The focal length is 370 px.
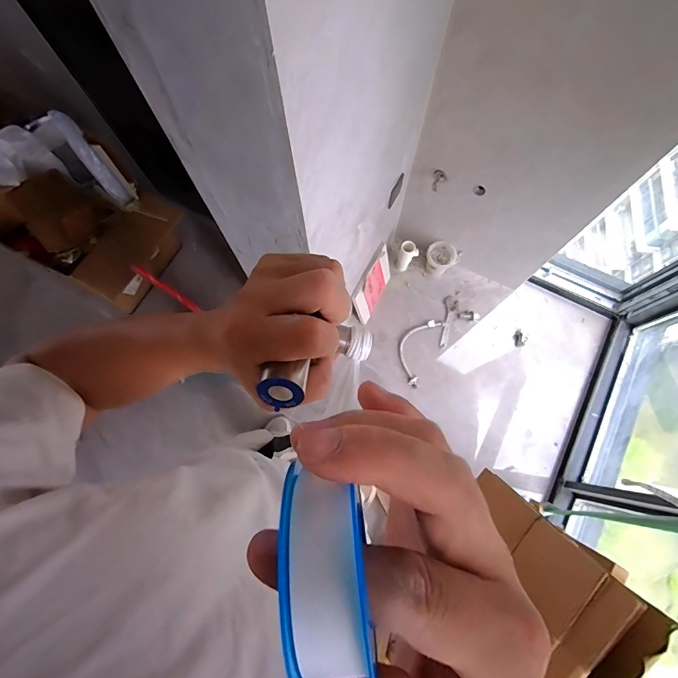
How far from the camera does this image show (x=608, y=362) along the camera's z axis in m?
1.526

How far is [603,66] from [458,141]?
39.7cm

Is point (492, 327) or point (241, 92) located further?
point (492, 327)

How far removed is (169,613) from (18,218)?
1.430m

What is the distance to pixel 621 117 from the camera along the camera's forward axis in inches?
35.94

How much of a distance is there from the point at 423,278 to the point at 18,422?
1537 mm

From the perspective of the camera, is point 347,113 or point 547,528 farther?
point 547,528

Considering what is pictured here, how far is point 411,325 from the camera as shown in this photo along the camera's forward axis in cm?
160.0

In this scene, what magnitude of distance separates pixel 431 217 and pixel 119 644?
1.588 meters

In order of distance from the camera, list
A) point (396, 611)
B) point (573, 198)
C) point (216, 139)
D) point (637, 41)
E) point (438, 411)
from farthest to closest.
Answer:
point (438, 411) > point (573, 198) > point (637, 41) > point (216, 139) > point (396, 611)

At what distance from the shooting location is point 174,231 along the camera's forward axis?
4.630 ft

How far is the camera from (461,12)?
88.0 cm

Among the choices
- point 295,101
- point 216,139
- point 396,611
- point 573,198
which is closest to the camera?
point 396,611

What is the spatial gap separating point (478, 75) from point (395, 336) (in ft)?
3.080

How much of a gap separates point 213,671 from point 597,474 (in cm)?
158.8

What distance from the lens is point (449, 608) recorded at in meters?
0.108

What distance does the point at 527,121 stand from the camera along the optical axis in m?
1.047

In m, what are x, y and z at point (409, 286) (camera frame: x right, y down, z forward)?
(0.319, -0.235, 1.664)

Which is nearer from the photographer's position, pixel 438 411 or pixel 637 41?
pixel 637 41

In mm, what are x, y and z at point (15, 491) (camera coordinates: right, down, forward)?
(-208, 98, 238)

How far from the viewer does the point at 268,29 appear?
33.5cm

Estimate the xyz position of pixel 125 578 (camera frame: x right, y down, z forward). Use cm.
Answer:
(-12.1, 13.6, 21.1)

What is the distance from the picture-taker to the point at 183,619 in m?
0.210
